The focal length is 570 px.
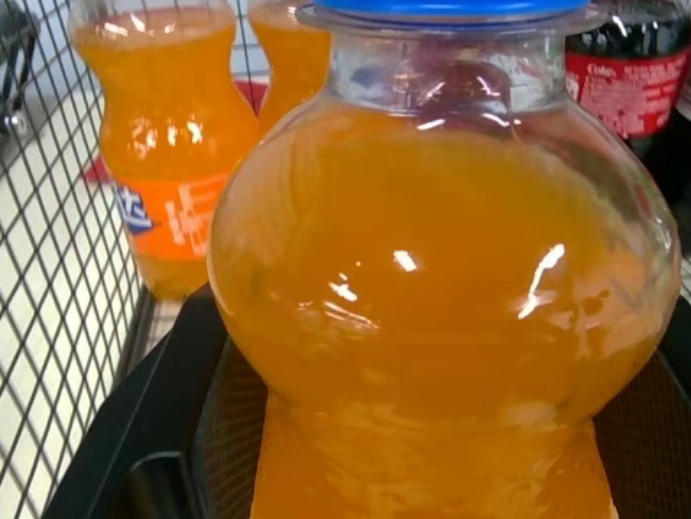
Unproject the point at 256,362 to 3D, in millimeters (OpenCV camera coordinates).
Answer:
(-10, 12, 68)

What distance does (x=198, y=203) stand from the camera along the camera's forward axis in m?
0.228

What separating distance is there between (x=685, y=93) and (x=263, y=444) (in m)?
0.244

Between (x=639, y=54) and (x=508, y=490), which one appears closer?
(x=508, y=490)

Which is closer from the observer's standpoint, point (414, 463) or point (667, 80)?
point (414, 463)

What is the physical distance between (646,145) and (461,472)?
21.7 centimetres

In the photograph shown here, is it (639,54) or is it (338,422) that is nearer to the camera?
(338,422)

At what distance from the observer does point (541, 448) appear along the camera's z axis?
0.238 ft

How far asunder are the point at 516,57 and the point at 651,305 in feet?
0.104

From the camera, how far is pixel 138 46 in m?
0.200

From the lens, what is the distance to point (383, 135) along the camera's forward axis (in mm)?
64

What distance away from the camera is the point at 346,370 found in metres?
0.062

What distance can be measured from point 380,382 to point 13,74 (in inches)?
18.41

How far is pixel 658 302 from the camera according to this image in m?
0.064

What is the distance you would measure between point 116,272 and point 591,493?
10.13 inches

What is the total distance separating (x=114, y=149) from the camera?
0.726 ft

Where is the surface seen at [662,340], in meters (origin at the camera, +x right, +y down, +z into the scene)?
(0.039, 0.010, 0.069)

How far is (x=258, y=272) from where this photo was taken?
6.4 centimetres

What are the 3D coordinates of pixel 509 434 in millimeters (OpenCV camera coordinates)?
(19, 20, 67)

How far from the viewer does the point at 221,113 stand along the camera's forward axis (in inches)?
8.75

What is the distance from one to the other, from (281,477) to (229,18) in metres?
0.184
